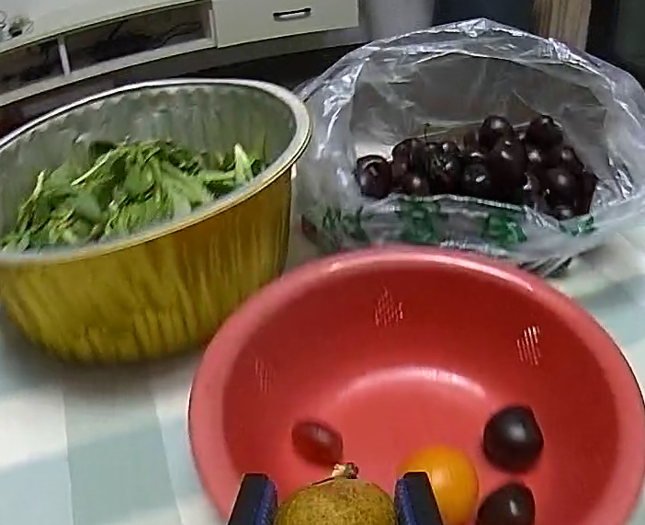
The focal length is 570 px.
less depth (the surface at (56, 5) vs the surface at (218, 258)): the surface at (218, 258)
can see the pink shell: false
pixel of the red bowl: (618, 384)
